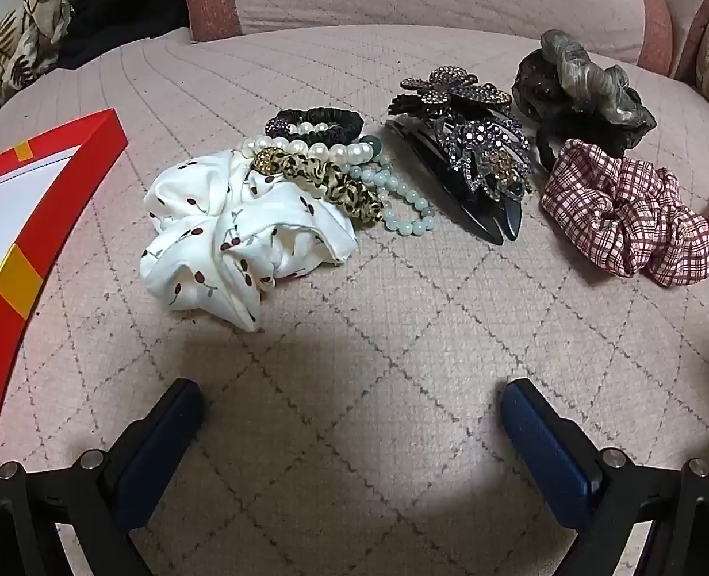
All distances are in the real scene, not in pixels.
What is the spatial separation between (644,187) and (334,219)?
135mm

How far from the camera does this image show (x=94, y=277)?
0.12 metres

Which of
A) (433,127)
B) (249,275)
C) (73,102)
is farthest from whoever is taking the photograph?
(73,102)

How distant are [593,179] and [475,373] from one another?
0.10 m

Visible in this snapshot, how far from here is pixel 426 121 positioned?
13.5cm

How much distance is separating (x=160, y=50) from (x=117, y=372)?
0.47 metres

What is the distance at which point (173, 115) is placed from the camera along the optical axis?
206 mm

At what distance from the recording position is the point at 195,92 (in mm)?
226

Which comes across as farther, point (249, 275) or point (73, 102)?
point (73, 102)

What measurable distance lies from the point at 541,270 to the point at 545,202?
1.54 inches

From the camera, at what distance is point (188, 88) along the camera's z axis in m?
0.23

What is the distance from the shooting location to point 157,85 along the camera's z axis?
25.2 cm

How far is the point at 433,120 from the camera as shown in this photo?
13.1 centimetres

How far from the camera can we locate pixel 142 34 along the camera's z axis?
374 millimetres

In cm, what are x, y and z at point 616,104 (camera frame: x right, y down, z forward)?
(13.6, -9.4, 12.7)

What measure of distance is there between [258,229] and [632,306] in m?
0.15

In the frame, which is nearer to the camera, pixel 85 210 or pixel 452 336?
pixel 452 336

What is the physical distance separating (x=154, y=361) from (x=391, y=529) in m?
0.09

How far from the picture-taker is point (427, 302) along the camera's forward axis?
11.8 cm

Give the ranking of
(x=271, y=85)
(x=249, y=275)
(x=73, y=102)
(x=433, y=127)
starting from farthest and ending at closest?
(x=73, y=102), (x=271, y=85), (x=433, y=127), (x=249, y=275)

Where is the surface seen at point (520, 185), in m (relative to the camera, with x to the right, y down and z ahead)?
(0.062, -0.038, 0.119)

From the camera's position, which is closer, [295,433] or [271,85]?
[295,433]

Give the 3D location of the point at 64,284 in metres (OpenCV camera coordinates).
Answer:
(-0.133, -0.001, 0.122)
